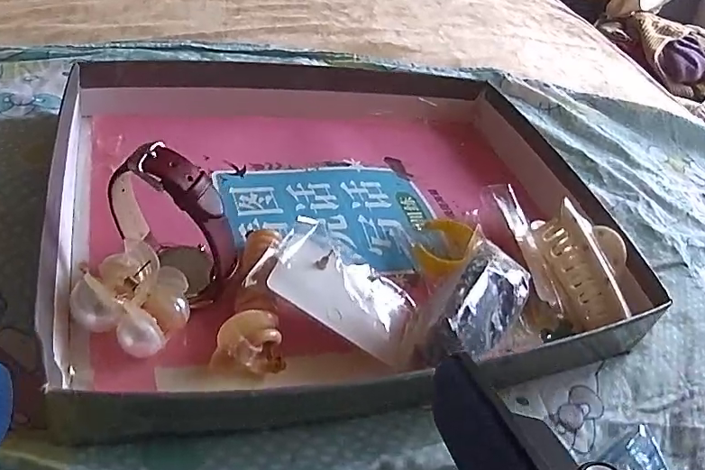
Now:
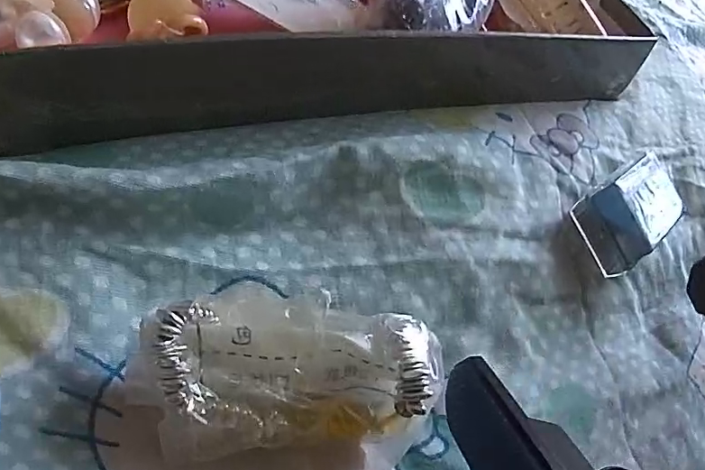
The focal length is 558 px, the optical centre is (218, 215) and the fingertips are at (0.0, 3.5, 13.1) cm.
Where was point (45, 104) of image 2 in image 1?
[146, 420]
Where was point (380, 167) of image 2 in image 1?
out of view
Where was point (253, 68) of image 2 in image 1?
[319, 401]
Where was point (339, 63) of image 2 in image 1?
[388, 391]
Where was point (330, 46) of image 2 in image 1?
[382, 384]
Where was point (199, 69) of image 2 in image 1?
[276, 404]
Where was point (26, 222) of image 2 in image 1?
out of view
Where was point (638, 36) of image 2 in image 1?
[655, 305]
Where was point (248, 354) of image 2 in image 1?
out of view
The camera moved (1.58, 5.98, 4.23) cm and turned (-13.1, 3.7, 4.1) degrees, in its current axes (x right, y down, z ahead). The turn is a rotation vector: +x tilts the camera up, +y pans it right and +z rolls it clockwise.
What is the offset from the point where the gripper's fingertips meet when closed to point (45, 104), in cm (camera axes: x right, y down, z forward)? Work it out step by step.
Match in image 1: (146, 420)
Lens distortion: too large to triangulate
Depth ≈ 14.5 cm
Right of the camera ≈ -4.7 cm
Down from the camera ≈ -3.0 cm
Offset = (right, down, depth) − fingertips = (-4.7, -3.0, 14.5) − (0.0, 3.5, 13.1) = (-4.7, -6.5, 1.4) cm
If I closed now, would that point be between the fingertips? no
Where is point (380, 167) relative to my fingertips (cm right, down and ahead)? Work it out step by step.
Match in image 1: out of view, so can't triangulate
Depth ≈ 15.8 cm
Right of the camera = (x − centre x) × depth / focal length = (380 − 218) × 15.8 / 558 = 4.6 cm
Down from the camera = (y − centre y) × depth / focal length = (167 − 215) × 15.8 / 558 = -1.4 cm
Offset = (right, down, depth) − fingertips = (4.6, -1.4, 15.8) − (0.0, 3.5, 13.1) = (4.6, -4.9, 2.7) cm
If I closed now, would that point be between the fingertips? no
